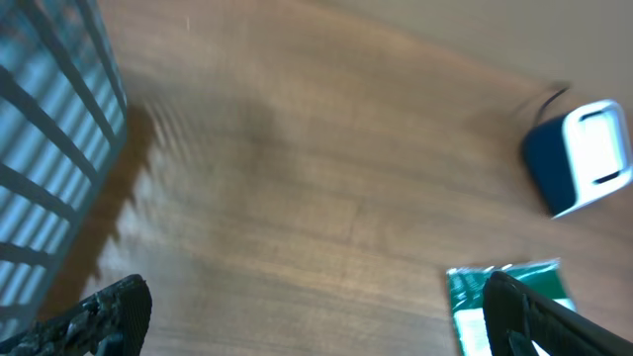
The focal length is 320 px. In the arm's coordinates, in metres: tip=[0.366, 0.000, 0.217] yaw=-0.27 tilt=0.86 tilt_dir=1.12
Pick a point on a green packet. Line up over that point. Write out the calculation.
Green packet: pixel (537, 273)
Going straight down, the gripper lands at: (264, 302)
Offset right in the image ≈ 0.302 m
Offset up in the image ≈ 0.034 m
Image right, in the arm's axes = (cos(yaw), sin(yaw)) = (cos(-0.27), sin(-0.27)) = (0.964, -0.267)
Image up, in the arm's axes = (-sin(yaw), cos(yaw)) = (0.267, 0.964)
Move = offset right · image right + offset up · image up = 0.302 · (0.964, -0.267) + 0.034 · (0.267, 0.964) = (0.300, -0.048) m
Goal = tip + move = (0.366, 0.000) + (0.300, -0.048) = (0.666, -0.048) m
Length of the move = √(0.300² + (-0.048)²) = 0.304 m
Lined up before the move (within 0.02 m)? 0.304 ≥ 0.02, so no
